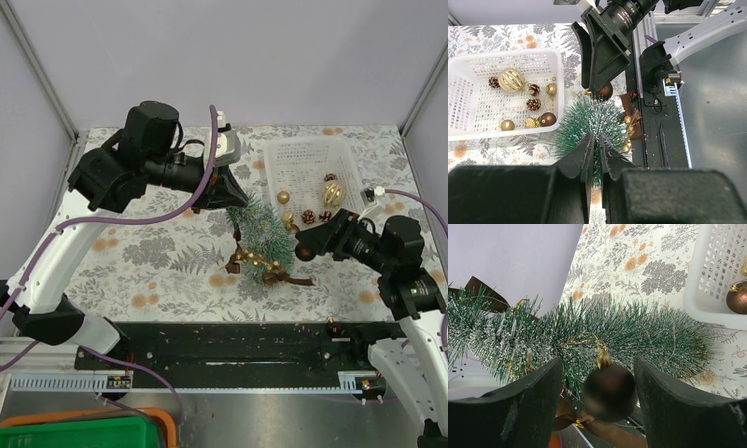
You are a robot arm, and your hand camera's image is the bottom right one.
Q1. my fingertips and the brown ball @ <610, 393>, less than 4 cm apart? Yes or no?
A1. Yes

